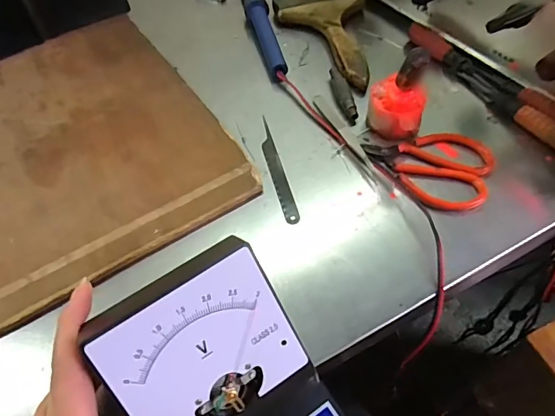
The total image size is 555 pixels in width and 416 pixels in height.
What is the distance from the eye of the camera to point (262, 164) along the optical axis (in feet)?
1.269

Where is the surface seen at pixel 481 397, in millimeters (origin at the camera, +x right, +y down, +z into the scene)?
(242, 225, 528)

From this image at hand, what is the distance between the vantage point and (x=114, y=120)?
417mm

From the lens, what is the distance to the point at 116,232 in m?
0.344

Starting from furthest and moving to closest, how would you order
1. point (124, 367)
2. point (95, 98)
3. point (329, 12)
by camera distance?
1. point (329, 12)
2. point (95, 98)
3. point (124, 367)

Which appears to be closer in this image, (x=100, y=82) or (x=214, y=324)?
(x=214, y=324)

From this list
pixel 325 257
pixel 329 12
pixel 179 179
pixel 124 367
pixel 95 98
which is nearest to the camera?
pixel 124 367

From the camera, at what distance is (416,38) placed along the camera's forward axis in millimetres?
461

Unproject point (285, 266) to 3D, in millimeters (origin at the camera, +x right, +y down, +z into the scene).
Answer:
(6, 43, 327)

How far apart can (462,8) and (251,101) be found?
0.222m

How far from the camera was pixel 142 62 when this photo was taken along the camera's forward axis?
0.463m

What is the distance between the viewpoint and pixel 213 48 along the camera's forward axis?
0.499 metres

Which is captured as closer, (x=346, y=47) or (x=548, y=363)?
(x=548, y=363)

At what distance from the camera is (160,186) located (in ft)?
1.212

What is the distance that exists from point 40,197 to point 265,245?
0.194 m

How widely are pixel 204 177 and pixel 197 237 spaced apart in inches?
2.19

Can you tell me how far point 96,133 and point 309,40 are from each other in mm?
247

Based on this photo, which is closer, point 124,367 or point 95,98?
point 124,367

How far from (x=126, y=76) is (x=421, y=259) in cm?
33.4

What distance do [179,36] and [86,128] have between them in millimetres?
171

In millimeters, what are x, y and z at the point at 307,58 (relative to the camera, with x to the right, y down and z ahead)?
(32, -159, 474)

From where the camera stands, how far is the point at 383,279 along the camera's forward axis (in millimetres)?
317

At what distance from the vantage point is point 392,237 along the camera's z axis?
0.334m
